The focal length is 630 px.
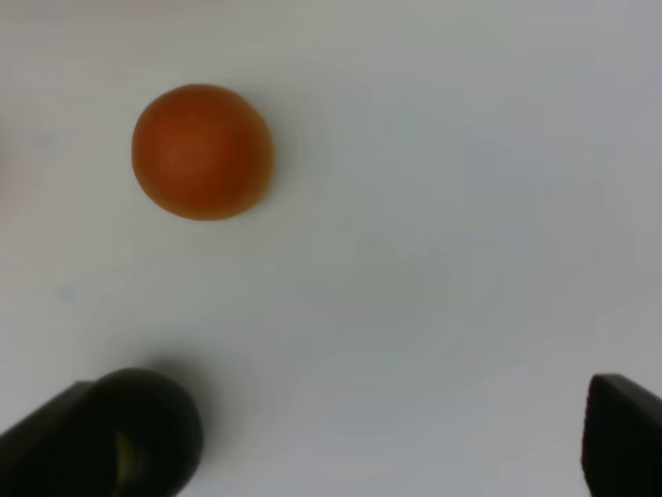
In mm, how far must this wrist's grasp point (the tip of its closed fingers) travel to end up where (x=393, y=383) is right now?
208

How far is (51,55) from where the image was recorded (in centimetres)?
35.4

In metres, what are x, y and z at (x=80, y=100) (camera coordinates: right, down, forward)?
(-0.139, -0.082, 0.350)

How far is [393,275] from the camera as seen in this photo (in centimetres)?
33.0

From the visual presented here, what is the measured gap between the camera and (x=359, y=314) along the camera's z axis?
0.328 m

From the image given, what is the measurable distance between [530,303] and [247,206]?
0.152 meters

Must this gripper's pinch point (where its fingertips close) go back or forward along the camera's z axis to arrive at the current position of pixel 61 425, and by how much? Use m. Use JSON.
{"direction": "back", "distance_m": 0.024}

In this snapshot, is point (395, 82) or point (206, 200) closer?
point (206, 200)

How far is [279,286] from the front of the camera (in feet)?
1.087

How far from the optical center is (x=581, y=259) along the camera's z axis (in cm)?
32.9

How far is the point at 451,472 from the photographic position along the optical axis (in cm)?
31.9

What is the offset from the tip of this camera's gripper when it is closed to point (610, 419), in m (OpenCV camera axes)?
(0.046, 0.000, -0.009)

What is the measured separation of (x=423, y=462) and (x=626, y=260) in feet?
0.481

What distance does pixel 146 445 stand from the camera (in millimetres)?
271

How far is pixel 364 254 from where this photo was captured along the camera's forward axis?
0.333 meters

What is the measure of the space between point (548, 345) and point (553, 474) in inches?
2.52

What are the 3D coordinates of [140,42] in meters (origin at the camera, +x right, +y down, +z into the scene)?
(-0.108, -0.115, 0.354)

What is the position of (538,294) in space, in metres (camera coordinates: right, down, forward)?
(0.106, 0.023, 0.327)

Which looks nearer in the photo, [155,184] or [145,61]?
[155,184]

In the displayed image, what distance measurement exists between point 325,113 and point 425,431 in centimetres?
17.6

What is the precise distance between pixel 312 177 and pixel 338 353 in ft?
0.311

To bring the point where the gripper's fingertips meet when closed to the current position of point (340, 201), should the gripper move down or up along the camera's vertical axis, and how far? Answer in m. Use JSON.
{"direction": "up", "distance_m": 0.056}

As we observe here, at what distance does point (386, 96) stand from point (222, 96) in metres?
0.094

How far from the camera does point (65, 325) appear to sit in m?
0.332
